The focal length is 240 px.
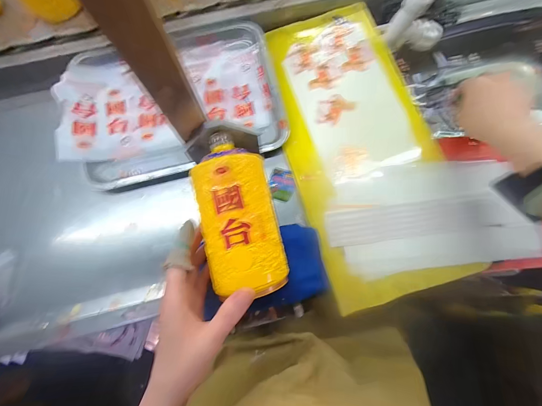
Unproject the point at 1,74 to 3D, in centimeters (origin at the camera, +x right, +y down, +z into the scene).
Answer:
(-64.5, -30.9, 57.5)

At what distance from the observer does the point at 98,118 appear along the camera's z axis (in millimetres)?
416

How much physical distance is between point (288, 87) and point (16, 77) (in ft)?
2.316

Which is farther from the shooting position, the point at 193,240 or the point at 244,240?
the point at 193,240

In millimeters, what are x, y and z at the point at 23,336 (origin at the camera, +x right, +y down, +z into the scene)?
(-396, 215, 385)

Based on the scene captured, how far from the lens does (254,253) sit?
0.248m

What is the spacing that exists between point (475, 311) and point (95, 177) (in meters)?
0.842

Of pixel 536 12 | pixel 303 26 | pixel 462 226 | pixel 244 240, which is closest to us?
pixel 244 240

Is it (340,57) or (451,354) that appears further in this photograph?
(451,354)

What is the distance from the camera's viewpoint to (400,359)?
0.391 metres

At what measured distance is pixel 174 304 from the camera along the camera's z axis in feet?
0.749

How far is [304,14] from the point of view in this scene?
0.473m

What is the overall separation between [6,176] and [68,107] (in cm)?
36.8

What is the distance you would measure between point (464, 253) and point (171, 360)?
1.337 ft

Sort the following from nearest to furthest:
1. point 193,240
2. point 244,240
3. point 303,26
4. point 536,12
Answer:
point 244,240, point 193,240, point 303,26, point 536,12

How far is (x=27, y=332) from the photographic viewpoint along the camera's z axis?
0.387 meters

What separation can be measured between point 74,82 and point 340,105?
45.6 cm

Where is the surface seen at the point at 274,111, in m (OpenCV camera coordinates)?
(0.006, -0.160, 0.421)

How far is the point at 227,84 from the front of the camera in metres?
0.438

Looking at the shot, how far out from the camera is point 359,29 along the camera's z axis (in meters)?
0.448

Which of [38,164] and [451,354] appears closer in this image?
[451,354]

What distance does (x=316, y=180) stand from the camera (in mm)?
392

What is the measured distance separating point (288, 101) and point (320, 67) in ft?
0.345
